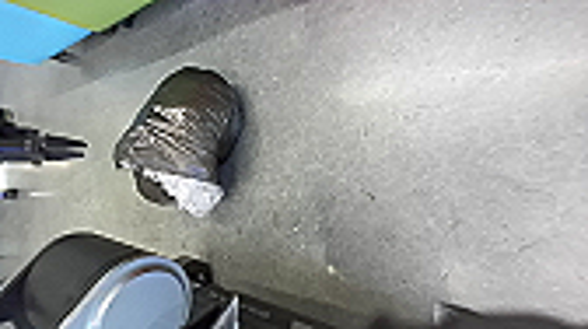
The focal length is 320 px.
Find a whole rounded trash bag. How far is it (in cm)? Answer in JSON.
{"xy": [180, 138], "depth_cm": 66.8}
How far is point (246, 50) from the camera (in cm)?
81.8
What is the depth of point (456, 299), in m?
0.524
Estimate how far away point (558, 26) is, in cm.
47.6
